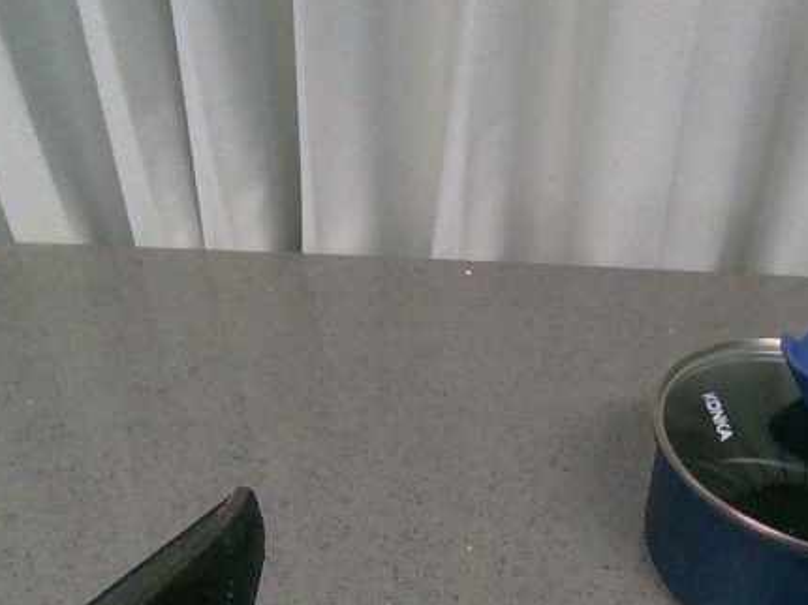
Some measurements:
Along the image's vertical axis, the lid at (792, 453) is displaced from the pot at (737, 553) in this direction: up.
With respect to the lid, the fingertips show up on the left side of the frame.
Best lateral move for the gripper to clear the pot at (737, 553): left.
